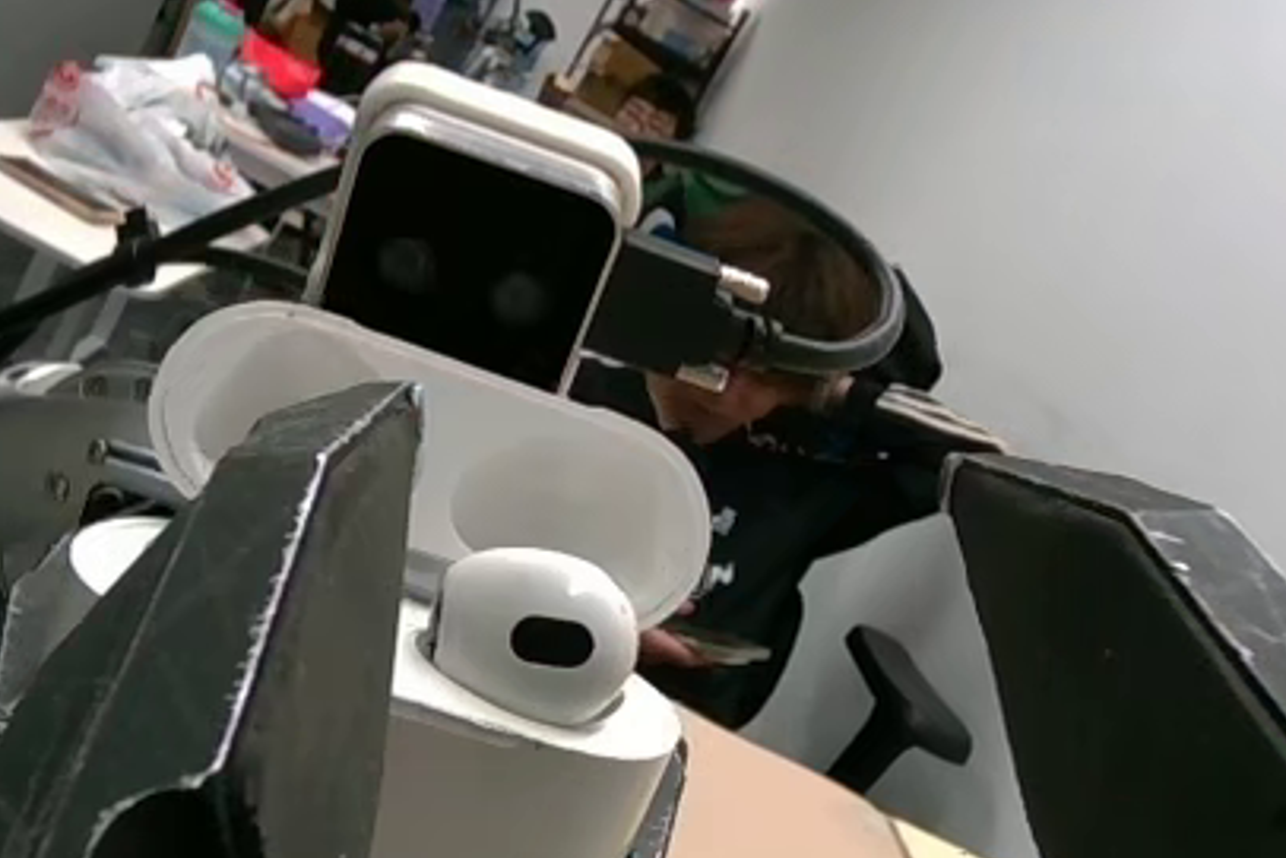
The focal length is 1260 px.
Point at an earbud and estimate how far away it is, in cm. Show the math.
Location: (527, 631)
Edges: (435, 608), (634, 658)
Span in pixels = sqrt((634 - 435)^2 + (658 - 608)^2) = 205 px
True span: about 2.3 cm
Depth = focal length * true span / span in pixels = 1260 * 2.3 / 205 = 14.1 cm
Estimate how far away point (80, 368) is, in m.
0.272
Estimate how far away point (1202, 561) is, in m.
0.072
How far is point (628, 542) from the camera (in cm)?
17.8
